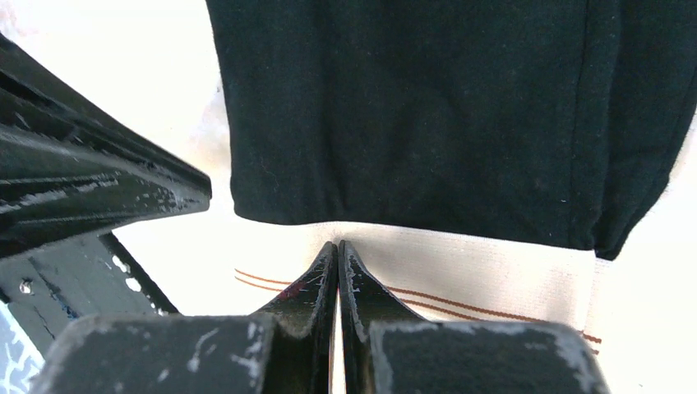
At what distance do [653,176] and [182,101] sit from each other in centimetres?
20.1

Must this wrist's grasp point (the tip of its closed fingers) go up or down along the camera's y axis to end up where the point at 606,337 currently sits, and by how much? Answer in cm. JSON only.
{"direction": "down", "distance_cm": 2.8}

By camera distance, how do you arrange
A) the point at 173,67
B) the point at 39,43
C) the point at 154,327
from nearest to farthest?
the point at 154,327 → the point at 173,67 → the point at 39,43

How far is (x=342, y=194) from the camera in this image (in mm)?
143

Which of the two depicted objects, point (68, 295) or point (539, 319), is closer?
point (539, 319)

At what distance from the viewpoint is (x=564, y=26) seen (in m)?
0.104

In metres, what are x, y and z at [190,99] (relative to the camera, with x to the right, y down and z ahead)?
(-0.082, -0.052, 0.183)

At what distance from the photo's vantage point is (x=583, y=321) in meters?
0.121

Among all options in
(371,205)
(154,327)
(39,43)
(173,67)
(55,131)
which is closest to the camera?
(154,327)

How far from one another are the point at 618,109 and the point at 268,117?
122mm

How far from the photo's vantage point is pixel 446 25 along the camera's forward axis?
0.118 m

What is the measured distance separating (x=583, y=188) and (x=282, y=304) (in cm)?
9.5

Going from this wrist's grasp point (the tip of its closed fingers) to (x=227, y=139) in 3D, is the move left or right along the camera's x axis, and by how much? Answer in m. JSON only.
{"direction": "left", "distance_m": 0.057}

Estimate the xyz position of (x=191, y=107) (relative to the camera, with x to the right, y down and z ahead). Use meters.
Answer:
(-0.081, -0.047, 0.183)

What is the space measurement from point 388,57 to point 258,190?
0.076 metres

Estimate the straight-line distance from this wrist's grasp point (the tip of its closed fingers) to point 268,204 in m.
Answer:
0.036

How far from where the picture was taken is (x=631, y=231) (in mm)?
117

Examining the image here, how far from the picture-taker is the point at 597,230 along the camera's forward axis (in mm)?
113

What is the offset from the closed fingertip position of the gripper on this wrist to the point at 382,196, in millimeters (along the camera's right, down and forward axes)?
(17, -22, -12)

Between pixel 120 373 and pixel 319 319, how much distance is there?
0.153 ft

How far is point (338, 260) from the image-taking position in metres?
0.124

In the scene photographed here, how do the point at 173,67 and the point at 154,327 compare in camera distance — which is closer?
the point at 154,327

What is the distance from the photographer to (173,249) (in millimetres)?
200

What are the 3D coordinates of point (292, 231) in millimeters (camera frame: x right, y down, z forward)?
(-25, 14, 155)

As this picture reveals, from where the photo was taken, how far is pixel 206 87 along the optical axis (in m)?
0.178

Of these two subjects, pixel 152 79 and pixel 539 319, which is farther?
pixel 152 79
